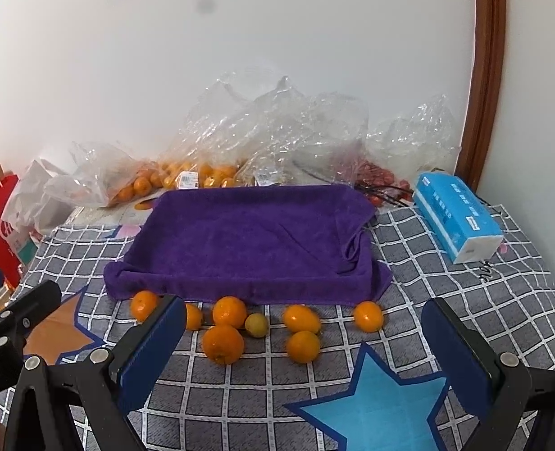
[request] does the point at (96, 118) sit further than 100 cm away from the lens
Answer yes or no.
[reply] No
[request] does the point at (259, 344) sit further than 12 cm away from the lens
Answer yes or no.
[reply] Yes
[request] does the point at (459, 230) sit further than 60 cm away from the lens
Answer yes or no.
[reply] No
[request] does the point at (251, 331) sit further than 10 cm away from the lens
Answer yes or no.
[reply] Yes
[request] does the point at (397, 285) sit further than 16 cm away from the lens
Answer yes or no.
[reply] Yes
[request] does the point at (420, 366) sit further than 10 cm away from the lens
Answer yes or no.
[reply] Yes
